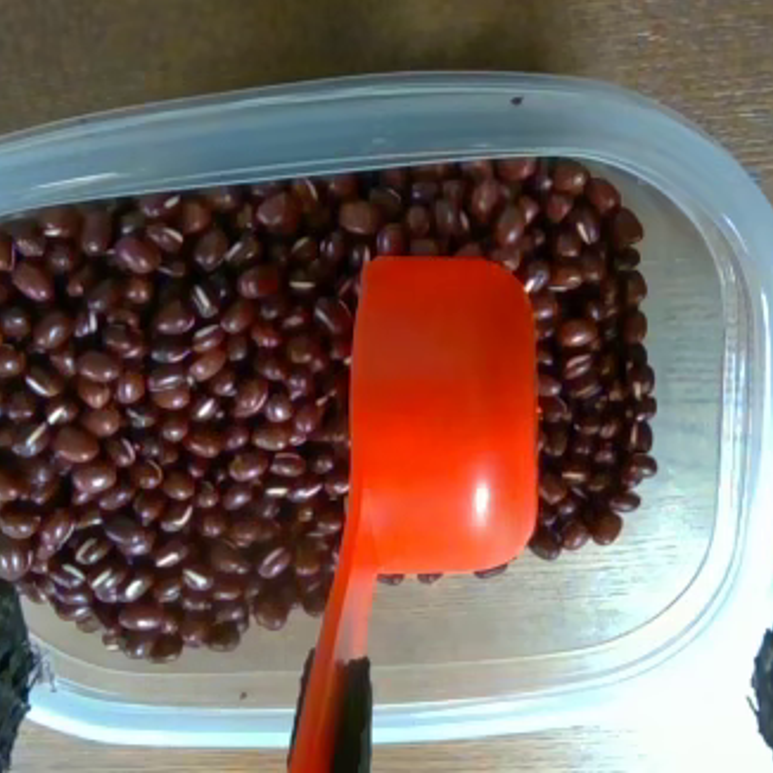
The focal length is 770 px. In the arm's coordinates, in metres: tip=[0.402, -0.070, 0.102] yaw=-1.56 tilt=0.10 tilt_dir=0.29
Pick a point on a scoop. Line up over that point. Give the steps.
Scoop: pixel (444, 335)
Spot straight below the gripper: (409, 495)
Error right in the image ≈ 0.005 m
Error up in the image ≈ 0.024 m
Image right, in the arm's axes = (cos(yaw), sin(yaw)) = (cos(-1.56), sin(-1.56)) = (0.011, -1.000)
Image up, in the arm's axes = (-sin(yaw), cos(yaw)) = (1.000, 0.011)
Move = error right × image right + error up × image up = 0.005 × (0.011, -1.000) + 0.024 × (1.000, 0.011) = (0.024, -0.005) m
Goal = tip + move = (0.402, -0.070) + (0.024, -0.005) = (0.426, -0.075) m
Length of the move = √(0.024² + (-0.005)²) = 0.025 m
Already lined up (within 0.02 m)? 0.025 ≥ 0.02, so no
